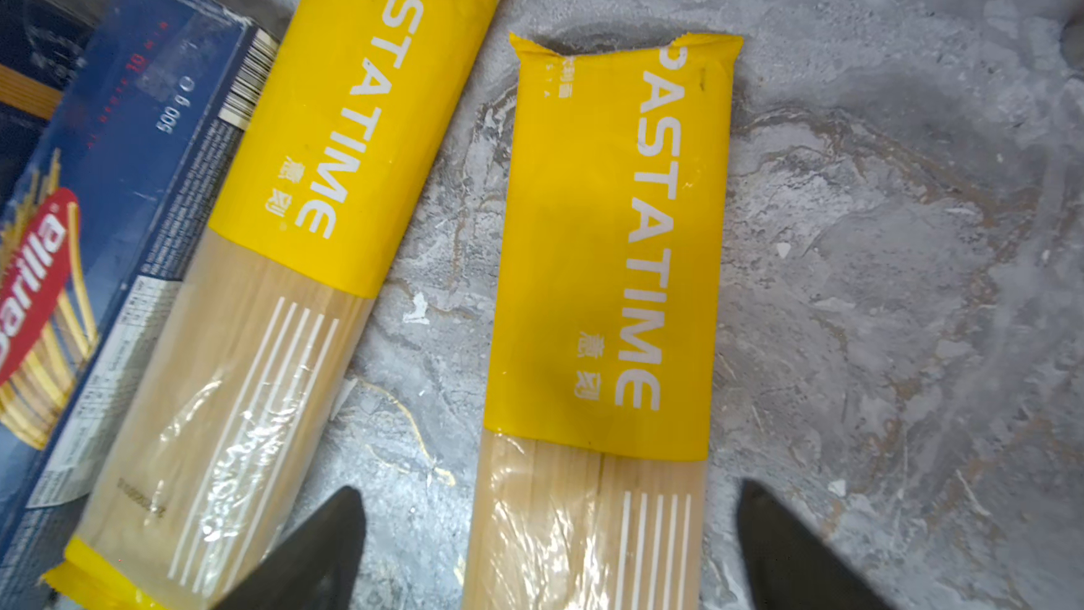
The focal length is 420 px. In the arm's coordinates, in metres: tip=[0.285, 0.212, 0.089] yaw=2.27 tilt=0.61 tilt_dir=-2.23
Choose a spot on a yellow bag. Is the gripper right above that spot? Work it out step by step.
Yellow bag: pixel (584, 554)
Where the gripper would land: (575, 445)
Error right in the picture ~ 0.003 m
Error up in the picture ~ -0.037 m
Picture right, in the arm's axes = (cos(yaw), sin(yaw)) = (cos(2.27), sin(2.27)) = (-0.644, 0.765)
Picture up, in the arm's axes = (-sin(yaw), cos(yaw)) = (-0.765, -0.644)
Move = error right * picture right + error up * picture up = 0.003 * (-0.644, 0.765) + (-0.037) * (-0.765, -0.644) = (0.026, 0.026) m
Target = tip + move = (0.285, 0.212) + (0.026, 0.026) = (0.311, 0.238) m
Distance to move = sqrt(0.026**2 + 0.026**2) = 0.037 m
Lined up (within 0.02 m)? 0.037 >= 0.02, so no
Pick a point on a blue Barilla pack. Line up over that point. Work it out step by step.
Blue Barilla pack: pixel (118, 186)
Where the gripper would land: (575, 445)
Error right in the picture ~ -0.182 m
Error up in the picture ~ 0.090 m
Picture right, in the arm's axes = (cos(yaw), sin(yaw)) = (cos(2.27), sin(2.27)) = (-0.644, 0.765)
Picture up, in the arm's axes = (-sin(yaw), cos(yaw)) = (-0.765, -0.644)
Move = error right * picture right + error up * picture up = -0.182 * (-0.644, 0.765) + 0.090 * (-0.765, -0.644) = (0.048, -0.197) m
Target = tip + move = (0.285, 0.212) + (0.048, -0.197) = (0.333, 0.015) m
Distance to move = sqrt(0.048**2 + (-0.197)**2) = 0.203 m
Lined up to begin with (within 0.02 m)? 0.203 >= 0.02, so no
